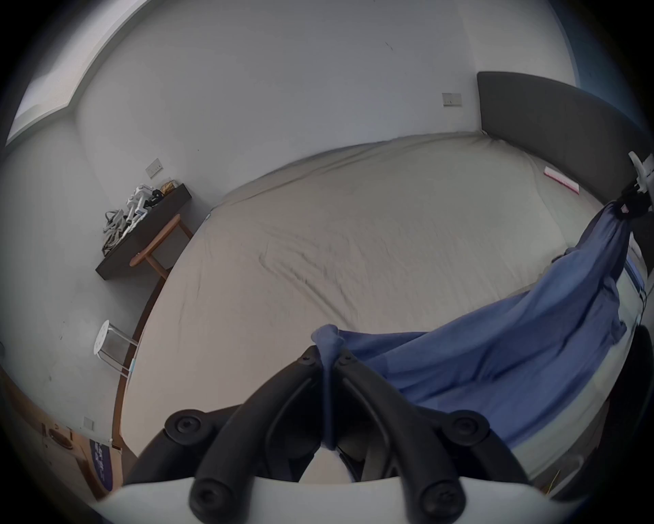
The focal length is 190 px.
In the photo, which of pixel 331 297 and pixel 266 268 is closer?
pixel 331 297

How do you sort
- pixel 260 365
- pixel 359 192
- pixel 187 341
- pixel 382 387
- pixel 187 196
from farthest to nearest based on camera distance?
pixel 187 196 → pixel 359 192 → pixel 187 341 → pixel 260 365 → pixel 382 387

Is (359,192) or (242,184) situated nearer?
(359,192)

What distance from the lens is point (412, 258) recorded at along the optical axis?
37.3 centimetres

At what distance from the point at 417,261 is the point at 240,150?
124.4 centimetres

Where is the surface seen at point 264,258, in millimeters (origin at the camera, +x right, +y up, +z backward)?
(-175, 13, -517)

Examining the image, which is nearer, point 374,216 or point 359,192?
point 374,216

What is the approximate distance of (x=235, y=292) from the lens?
45.4cm

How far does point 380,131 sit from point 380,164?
0.494 m

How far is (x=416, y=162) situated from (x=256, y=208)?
2.389 ft

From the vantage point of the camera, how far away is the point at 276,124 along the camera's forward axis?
963 mm

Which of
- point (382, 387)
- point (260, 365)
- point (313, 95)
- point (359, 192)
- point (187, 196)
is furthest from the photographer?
point (187, 196)

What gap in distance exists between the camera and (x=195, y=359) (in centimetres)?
33.8

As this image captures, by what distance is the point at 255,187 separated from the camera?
104.5cm

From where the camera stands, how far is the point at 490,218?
1.238 ft

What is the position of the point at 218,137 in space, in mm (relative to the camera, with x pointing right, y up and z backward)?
(-704, 812, -952)

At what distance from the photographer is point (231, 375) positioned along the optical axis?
0.295 meters

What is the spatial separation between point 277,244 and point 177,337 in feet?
1.301

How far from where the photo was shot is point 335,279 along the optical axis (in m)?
0.394

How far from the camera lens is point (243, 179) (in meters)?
1.189

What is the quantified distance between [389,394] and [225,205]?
1212mm

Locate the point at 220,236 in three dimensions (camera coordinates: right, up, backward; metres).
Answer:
(-0.443, 0.110, -0.724)

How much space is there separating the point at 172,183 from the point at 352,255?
4.754ft
